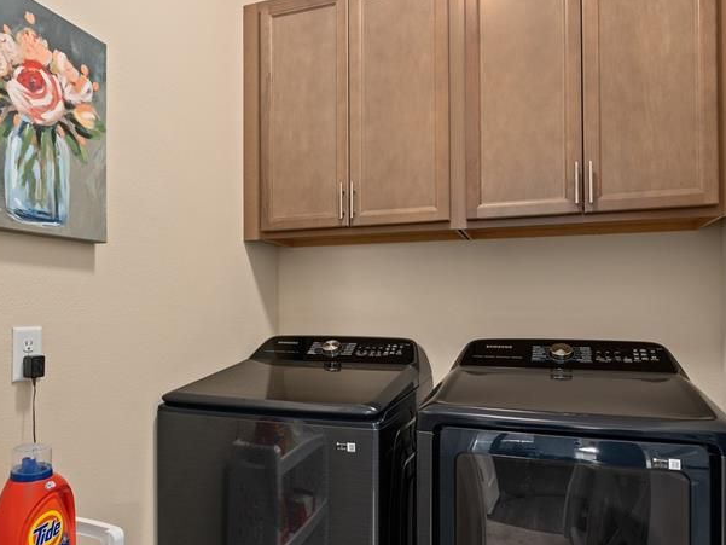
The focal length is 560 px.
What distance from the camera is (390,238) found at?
225 centimetres

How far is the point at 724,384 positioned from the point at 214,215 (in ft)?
6.03

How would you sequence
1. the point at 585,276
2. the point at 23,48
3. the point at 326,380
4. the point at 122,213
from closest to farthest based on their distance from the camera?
the point at 23,48 < the point at 122,213 < the point at 326,380 < the point at 585,276

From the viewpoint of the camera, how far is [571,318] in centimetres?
215

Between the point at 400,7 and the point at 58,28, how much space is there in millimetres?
1164

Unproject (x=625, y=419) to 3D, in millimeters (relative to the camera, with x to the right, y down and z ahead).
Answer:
(603, 345, 1320)

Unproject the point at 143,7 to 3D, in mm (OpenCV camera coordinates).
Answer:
(-640, -759, 1652)

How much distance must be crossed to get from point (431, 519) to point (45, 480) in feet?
2.94

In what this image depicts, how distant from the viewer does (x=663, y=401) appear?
58.0 inches

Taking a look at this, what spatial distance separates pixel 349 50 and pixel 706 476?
67.4 inches

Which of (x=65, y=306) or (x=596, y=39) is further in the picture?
(x=596, y=39)

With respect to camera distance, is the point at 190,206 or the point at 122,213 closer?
the point at 122,213

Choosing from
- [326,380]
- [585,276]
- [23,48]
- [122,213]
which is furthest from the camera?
[585,276]

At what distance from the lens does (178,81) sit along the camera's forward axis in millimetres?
1808

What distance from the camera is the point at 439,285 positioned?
7.57 ft

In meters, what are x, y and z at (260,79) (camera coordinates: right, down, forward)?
(-0.40, -0.74, 2.21)

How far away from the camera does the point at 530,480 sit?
1347 millimetres

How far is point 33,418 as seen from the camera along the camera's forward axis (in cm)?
122

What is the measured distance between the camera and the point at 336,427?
4.95 feet

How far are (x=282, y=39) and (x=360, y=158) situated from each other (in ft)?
1.88

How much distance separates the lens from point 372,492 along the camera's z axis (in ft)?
4.79

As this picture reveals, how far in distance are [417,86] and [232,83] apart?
70 centimetres

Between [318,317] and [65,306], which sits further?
[318,317]
